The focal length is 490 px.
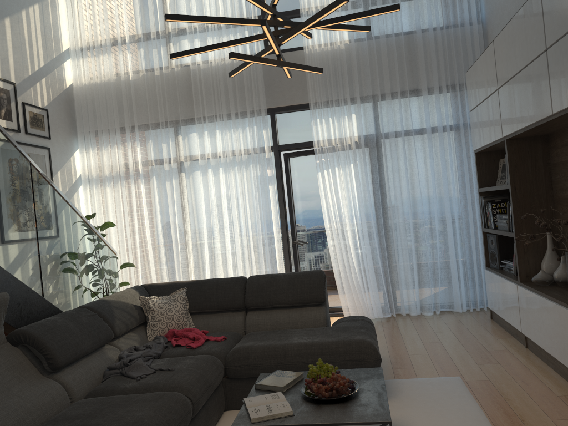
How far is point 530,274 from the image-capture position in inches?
154

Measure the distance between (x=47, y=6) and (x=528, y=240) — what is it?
5.59 meters

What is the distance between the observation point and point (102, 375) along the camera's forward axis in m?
2.96

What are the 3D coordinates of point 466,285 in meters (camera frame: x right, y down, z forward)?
(1.99, 0.80, 5.37)

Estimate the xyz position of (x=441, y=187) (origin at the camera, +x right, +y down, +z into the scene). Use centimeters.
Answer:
(170, -27, 530)

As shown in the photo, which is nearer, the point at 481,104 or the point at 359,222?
the point at 481,104

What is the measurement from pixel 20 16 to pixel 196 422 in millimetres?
4630

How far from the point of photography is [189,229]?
569 cm

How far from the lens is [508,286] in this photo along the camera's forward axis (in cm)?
417

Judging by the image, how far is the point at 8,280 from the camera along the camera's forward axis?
2.88m

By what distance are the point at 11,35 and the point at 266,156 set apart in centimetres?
286

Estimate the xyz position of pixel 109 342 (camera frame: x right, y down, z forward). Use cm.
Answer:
(-118, 88, 333)

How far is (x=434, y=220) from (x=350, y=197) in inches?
36.7

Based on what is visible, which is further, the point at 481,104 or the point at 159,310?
the point at 481,104

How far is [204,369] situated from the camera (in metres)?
2.89

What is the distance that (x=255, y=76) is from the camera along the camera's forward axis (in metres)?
5.67

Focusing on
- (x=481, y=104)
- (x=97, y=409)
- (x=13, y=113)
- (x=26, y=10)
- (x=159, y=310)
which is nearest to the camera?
(x=97, y=409)

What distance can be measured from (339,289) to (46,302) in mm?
2896

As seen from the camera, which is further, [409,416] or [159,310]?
[159,310]

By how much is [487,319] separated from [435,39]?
302 centimetres

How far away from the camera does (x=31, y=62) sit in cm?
524

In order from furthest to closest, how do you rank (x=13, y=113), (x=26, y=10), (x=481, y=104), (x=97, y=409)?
(x=26, y=10)
(x=13, y=113)
(x=481, y=104)
(x=97, y=409)

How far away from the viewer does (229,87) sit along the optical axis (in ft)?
18.4
